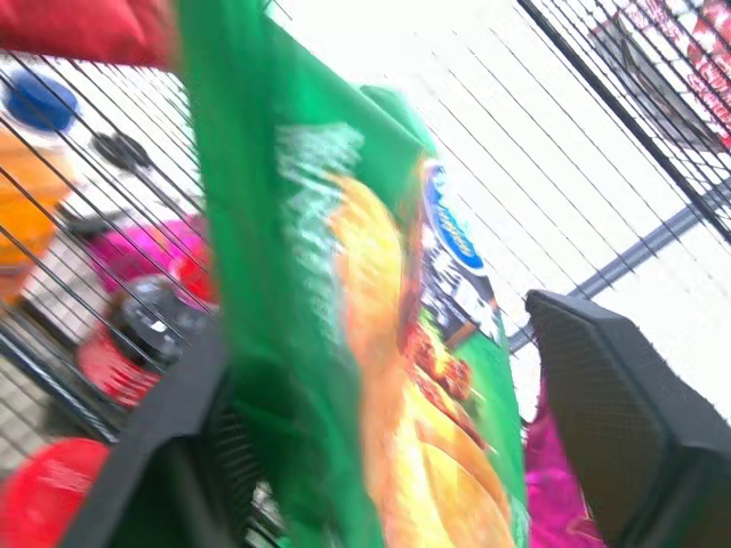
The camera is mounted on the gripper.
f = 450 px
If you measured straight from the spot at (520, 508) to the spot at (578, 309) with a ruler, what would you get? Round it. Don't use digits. seven centimetres
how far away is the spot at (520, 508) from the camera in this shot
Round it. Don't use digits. twelve centimetres
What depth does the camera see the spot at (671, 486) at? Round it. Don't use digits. six centimetres
